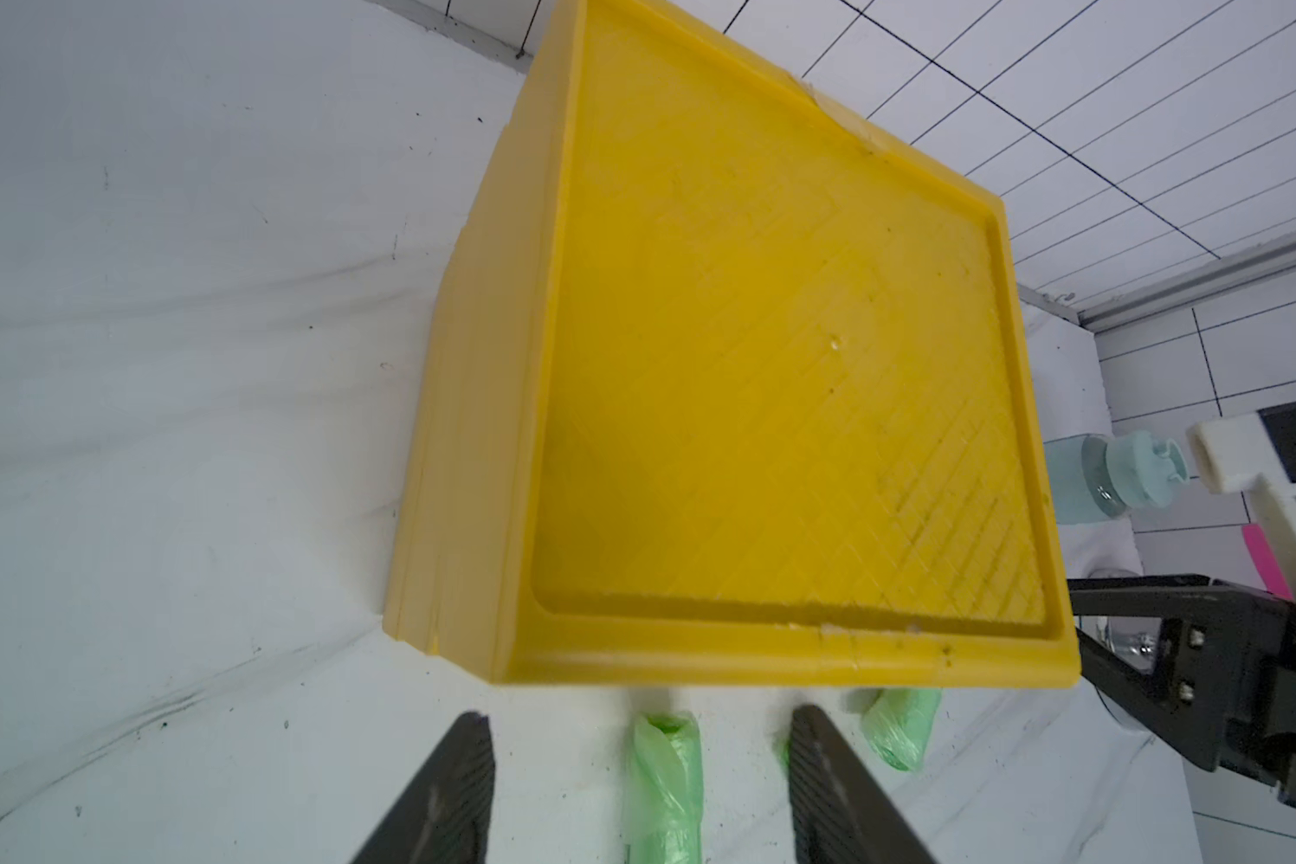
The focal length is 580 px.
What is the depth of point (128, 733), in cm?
24.4
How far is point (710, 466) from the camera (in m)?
0.151
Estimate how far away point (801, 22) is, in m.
0.432
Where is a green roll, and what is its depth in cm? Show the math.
Pixel: (665, 757)
Opposite edges: (626, 815), (701, 815)
Size in the image = 701 - 626 = 75 px
True size ≈ 4.1 cm
Distance from the camera = focal length · true size / size in the image = 580 · 4.1 / 75 = 31.7 cm
